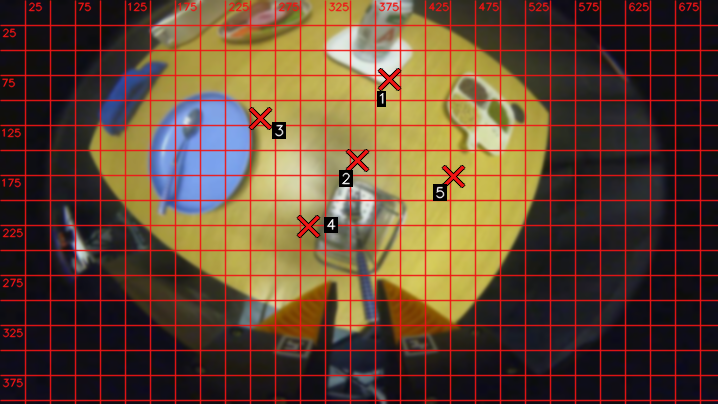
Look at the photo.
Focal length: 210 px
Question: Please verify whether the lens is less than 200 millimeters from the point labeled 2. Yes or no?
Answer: No

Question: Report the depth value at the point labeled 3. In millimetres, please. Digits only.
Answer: 273

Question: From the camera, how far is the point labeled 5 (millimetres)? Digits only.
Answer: 328

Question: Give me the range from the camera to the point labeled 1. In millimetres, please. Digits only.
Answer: 289

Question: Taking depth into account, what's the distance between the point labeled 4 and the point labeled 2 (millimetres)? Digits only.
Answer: 131

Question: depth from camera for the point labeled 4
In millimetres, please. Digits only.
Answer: 298

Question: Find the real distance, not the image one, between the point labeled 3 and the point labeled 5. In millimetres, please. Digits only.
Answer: 329

